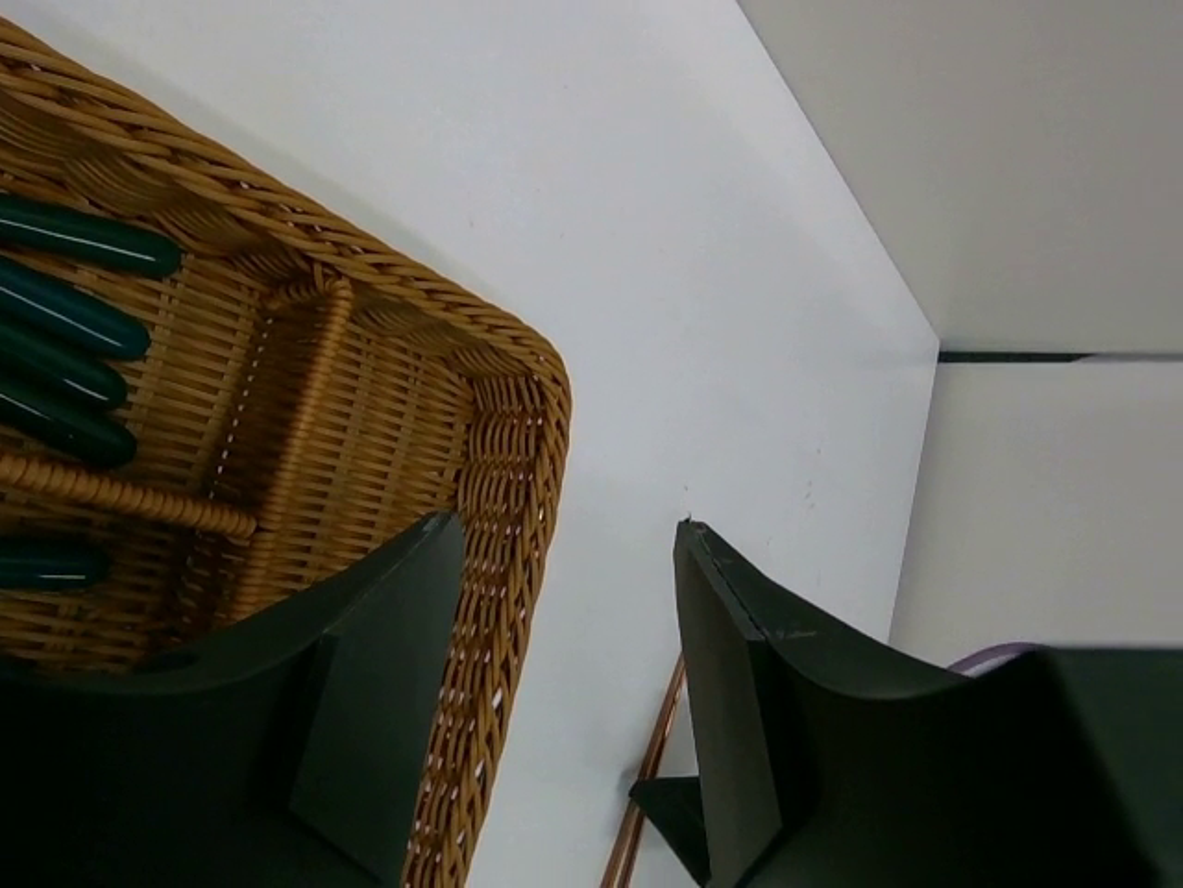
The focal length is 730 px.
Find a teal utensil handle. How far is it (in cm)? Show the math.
Pixel: (30, 222)
Opposite edges: (83, 259), (93, 216)
Apparent size = √((93 − 83)² + (259 − 216)²) = 44 px
Real size ≈ 1.4 cm
Distance from the camera = focal length × real size ÷ apparent size = 730 × 1.4 ÷ 44 = 23.2 cm
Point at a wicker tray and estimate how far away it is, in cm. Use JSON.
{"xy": [379, 424], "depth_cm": 32.0}
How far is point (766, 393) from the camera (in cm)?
59.4
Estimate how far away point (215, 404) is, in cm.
26.6
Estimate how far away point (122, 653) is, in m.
0.25
